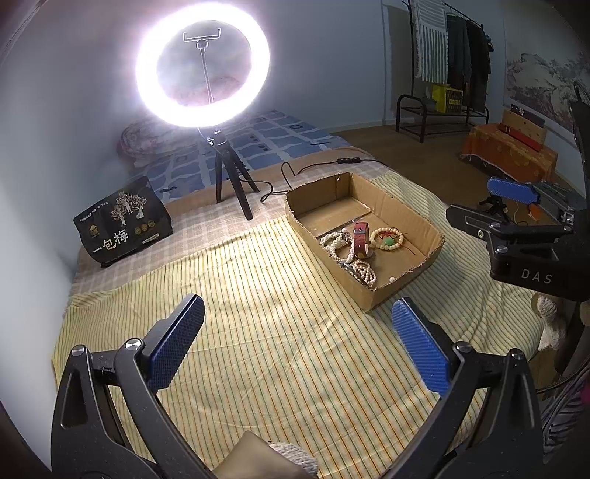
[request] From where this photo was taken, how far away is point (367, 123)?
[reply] About 1.953m
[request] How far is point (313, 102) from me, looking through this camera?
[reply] About 1.671m
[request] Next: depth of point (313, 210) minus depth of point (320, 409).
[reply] About 0.267m
